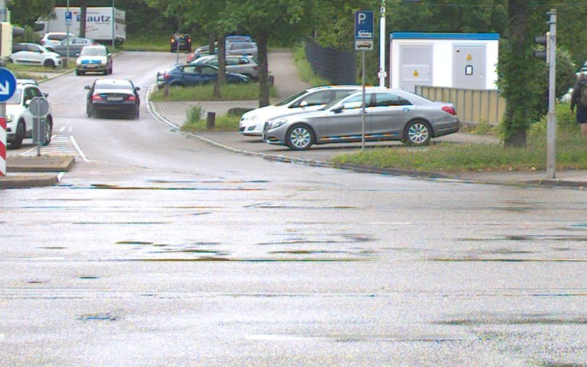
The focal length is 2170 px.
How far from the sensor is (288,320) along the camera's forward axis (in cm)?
1517

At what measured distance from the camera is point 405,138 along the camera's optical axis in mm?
47597

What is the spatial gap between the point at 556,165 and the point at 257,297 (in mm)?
26589

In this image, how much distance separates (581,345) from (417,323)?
160 centimetres

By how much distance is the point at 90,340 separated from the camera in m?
13.7

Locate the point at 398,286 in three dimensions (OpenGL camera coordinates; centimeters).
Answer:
(85, -83, -1760)

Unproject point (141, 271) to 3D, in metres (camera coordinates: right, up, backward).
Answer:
(-1.33, -0.76, -19.06)

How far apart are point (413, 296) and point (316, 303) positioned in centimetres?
114

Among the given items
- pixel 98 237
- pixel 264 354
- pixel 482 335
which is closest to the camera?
pixel 264 354

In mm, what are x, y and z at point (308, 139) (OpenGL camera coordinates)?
(396, 1108, -55376)

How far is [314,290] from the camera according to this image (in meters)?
17.2

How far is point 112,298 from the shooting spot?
16.6 metres

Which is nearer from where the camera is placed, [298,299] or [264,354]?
[264,354]

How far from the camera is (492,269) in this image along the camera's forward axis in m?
19.4

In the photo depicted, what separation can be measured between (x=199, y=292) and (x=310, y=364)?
4.77 meters

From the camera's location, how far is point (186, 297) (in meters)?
16.6

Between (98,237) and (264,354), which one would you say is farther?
(98,237)

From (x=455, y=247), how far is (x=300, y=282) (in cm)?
476

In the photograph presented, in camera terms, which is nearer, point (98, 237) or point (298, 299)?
point (298, 299)

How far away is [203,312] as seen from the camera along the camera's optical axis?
15.4m

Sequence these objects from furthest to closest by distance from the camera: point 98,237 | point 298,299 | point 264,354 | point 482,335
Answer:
point 98,237 > point 298,299 > point 482,335 > point 264,354

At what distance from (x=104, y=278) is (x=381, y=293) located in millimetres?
2852

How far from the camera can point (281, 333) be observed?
46.5 ft
